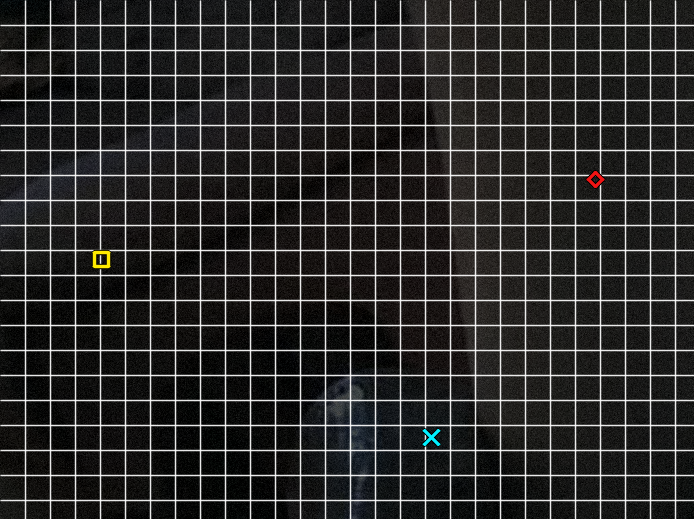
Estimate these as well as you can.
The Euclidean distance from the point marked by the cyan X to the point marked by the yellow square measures 881 millimetres.
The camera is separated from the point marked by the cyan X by 81 millimetres.
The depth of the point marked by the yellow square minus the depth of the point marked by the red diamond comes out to 867 millimetres.
